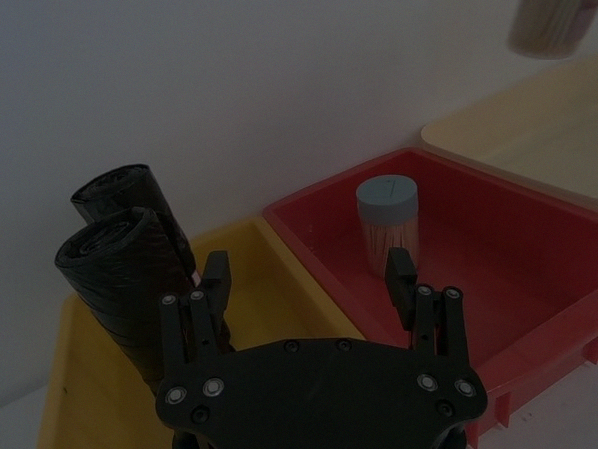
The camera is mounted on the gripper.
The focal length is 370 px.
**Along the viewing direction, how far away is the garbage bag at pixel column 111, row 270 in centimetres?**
around 15.6 centimeters

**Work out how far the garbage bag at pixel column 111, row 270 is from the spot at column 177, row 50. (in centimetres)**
around 19.3 centimeters

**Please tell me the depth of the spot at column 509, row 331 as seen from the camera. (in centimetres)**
around 27.4 centimeters

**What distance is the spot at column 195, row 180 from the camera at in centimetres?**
around 31.9 centimeters

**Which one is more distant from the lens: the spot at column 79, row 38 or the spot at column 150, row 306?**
the spot at column 79, row 38

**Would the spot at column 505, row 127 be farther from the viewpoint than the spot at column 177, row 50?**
yes

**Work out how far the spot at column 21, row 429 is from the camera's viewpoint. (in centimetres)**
around 29.0 centimeters

